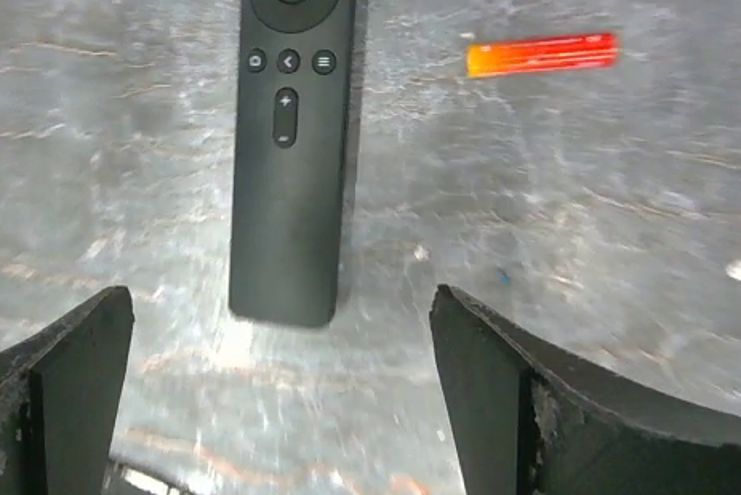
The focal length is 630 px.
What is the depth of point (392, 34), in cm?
20.8
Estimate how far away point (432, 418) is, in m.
0.224
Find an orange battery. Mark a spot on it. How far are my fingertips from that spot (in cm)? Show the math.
Where the fingertips would meet: at (279, 303), depth ≈ 14.9 cm
Orange battery: at (588, 50), depth ≈ 18.4 cm
Ahead = object depth − fingertip depth = 18.4 − 14.9 = 3.5 cm
Right of the fingertips ≈ 9.1 cm
Down from the fingertips ≈ -7.1 cm
Total distance = √(ahead² + right² + down²) = √(3.5² + 9.1² + (-7.1)²) = 12.1 cm
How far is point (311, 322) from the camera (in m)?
0.217
